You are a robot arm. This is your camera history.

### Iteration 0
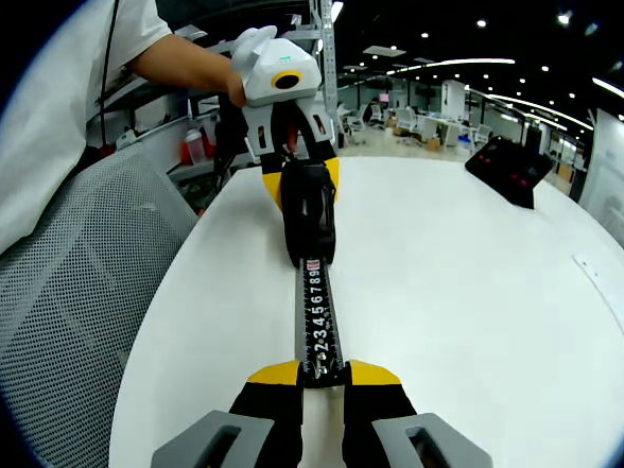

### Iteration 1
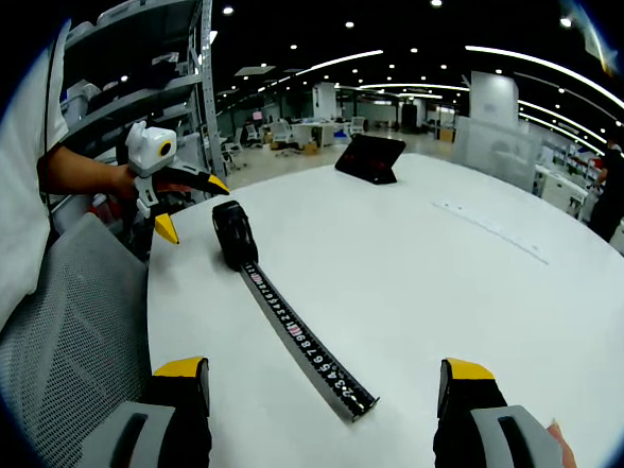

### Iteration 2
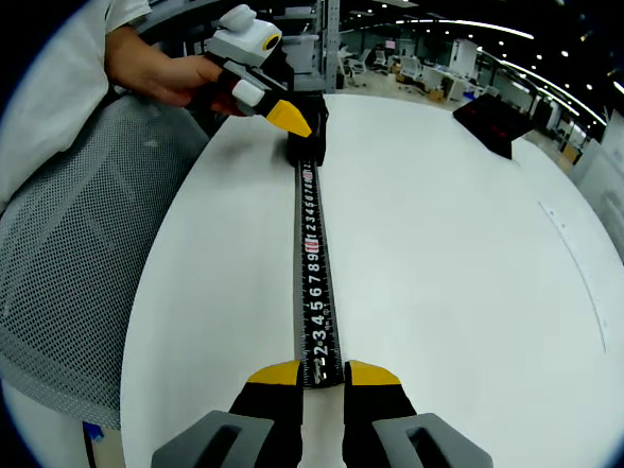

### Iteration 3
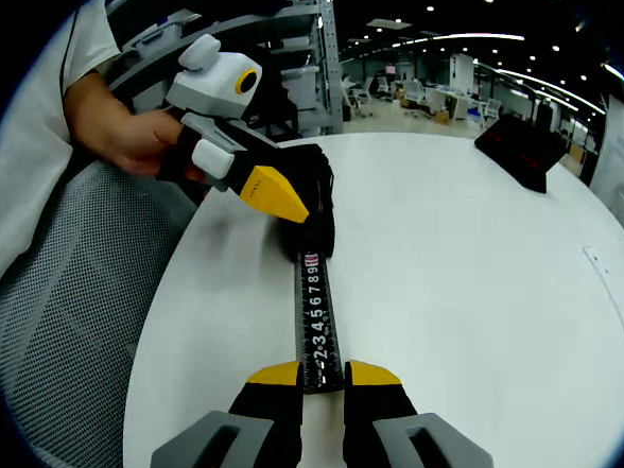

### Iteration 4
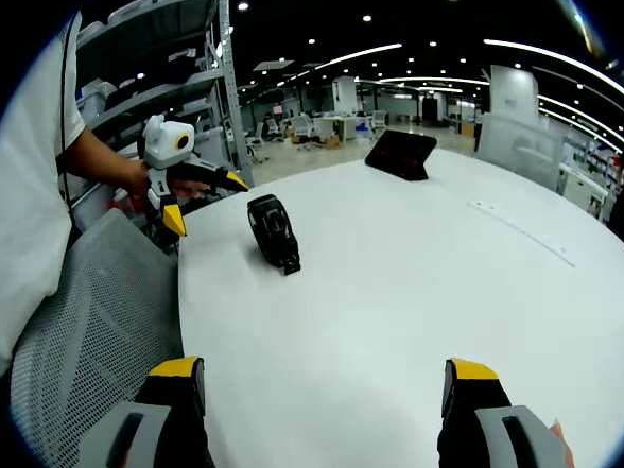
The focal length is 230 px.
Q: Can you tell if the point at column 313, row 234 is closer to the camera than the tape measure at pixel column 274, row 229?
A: no
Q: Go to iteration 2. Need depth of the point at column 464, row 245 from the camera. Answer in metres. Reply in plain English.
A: From the lens, the point at column 464, row 245 is about 0.186 meters away.
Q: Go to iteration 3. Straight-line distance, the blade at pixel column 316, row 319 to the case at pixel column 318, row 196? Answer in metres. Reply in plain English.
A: Going straight from the blade at pixel column 316, row 319 to the case at pixel column 318, row 196 covers 0.096 meters.
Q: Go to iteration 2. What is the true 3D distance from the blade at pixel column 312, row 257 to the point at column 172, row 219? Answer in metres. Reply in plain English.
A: Going straight from the blade at pixel column 312, row 257 to the point at column 172, row 219 covers 0.168 meters.
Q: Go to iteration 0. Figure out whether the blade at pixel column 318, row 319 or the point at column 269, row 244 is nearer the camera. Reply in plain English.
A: In the comparison between the point at column 269, row 244 and the blade at pixel column 318, row 319, the closer to the camera is the blade at pixel column 318, row 319.
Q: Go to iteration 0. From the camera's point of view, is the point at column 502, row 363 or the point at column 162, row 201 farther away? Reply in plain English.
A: As for the point at column 162, row 201 and the point at column 502, row 363, the farther away is the point at column 162, row 201.
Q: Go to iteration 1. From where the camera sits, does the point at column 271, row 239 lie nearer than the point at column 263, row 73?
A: yes
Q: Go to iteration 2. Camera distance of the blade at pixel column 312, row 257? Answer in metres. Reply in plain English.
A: The blade at pixel column 312, row 257 sits 0.168 meters from the camera.
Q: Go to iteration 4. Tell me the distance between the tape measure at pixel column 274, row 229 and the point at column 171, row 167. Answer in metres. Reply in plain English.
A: The direct distance between the tape measure at pixel column 274, row 229 and the point at column 171, row 167 works out to 0.208 meters.
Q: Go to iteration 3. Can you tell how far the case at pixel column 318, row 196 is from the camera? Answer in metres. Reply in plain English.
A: The depth at the case at pixel column 318, row 196 is 0.182 meters.
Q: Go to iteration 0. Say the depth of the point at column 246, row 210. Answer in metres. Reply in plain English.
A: The estimated depth of the point at column 246, row 210 from the camera is 0.325 meters.
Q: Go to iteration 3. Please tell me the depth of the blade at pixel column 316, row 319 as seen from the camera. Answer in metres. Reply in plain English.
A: The camera is separated from the blade at pixel column 316, row 319 by 0.144 meters.
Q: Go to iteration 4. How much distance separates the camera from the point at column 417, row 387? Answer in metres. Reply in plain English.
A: From where the picture was taken, the point at column 417, row 387 is about 0.144 meters away.
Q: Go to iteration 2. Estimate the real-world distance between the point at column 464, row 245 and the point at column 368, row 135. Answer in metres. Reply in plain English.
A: Between the point at column 464, row 245 and the point at column 368, row 135, the distance is 0.232 meters.
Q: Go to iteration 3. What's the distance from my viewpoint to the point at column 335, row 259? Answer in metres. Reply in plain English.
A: The depth of the point at column 335, row 259 is 0.200 meters.
